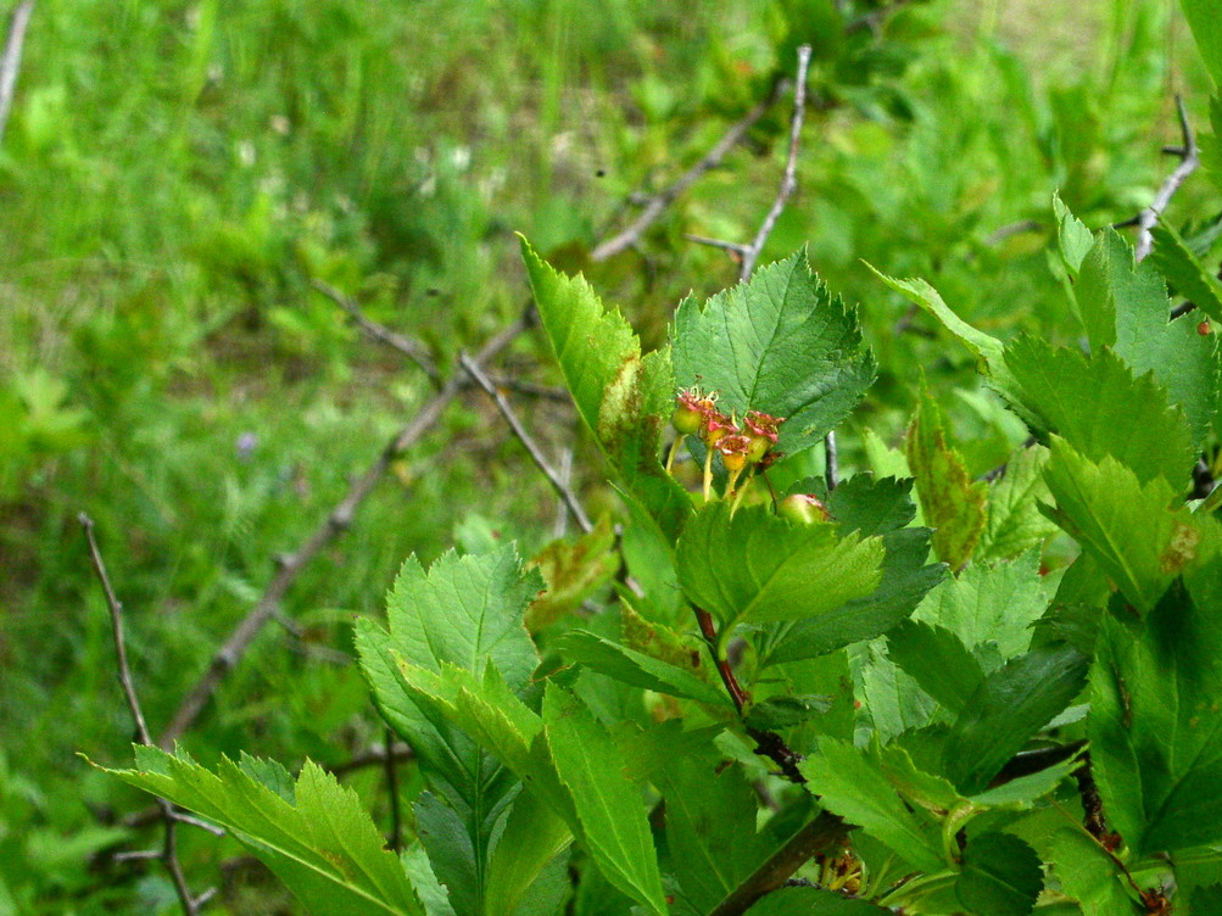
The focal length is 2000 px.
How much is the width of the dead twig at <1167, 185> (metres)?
Roughly 0.004 metres.
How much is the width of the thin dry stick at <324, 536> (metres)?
Roughly 0.008 metres.
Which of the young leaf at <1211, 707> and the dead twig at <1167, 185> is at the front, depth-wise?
Pretty sure it's the young leaf.
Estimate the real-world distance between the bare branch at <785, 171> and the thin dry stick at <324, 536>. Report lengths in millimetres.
Looks like 327 millimetres.
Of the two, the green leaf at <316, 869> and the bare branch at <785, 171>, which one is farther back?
The bare branch is farther.
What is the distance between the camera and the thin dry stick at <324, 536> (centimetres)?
About 78.8 centimetres.
